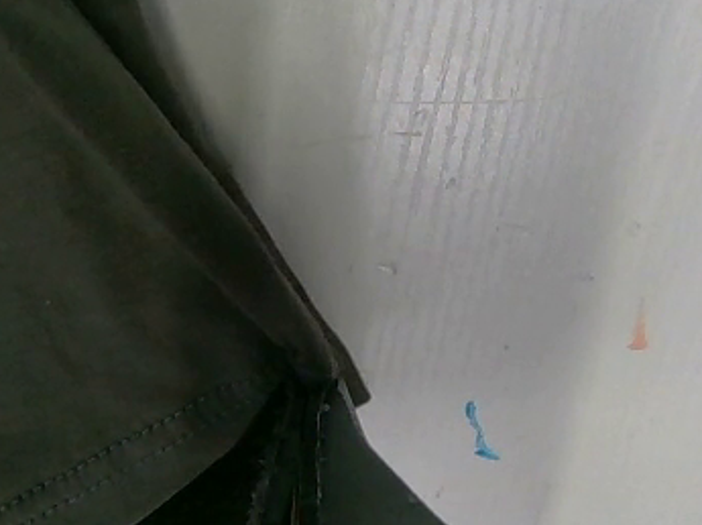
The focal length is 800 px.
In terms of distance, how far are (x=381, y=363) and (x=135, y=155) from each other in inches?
2.34

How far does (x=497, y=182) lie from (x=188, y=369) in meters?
0.062

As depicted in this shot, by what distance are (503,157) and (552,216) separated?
0.015 m

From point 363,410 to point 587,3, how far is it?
0.083 metres

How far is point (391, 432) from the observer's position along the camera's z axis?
15.7 centimetres

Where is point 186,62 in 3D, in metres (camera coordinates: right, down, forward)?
(-0.025, -0.030, 0.120)

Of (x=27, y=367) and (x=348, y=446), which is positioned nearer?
(x=348, y=446)

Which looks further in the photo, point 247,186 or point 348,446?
point 247,186

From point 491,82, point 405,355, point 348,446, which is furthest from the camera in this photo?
point 405,355

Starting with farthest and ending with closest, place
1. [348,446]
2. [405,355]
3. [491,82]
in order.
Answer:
[405,355] > [491,82] > [348,446]

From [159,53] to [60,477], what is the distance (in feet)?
0.255

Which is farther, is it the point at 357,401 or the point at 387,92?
the point at 357,401

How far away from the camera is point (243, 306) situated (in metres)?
0.134

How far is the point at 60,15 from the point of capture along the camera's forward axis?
0.110 meters

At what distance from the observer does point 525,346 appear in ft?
0.492

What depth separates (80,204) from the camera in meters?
0.122

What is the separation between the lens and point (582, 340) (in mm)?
150

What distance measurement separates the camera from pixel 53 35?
111 mm

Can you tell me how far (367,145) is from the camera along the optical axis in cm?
12.9

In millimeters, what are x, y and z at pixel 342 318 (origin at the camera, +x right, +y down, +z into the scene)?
(-1, 10, 144)

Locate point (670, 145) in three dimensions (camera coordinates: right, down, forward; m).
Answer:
(0.054, -0.020, 0.133)

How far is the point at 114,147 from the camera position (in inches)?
4.68

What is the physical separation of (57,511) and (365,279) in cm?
7.0
